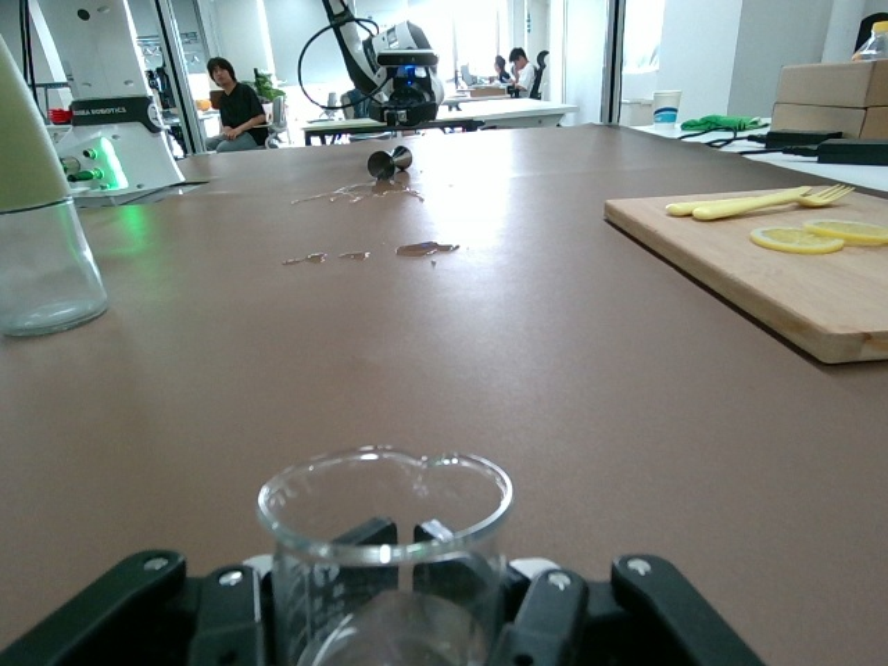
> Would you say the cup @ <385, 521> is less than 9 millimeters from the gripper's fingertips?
No.
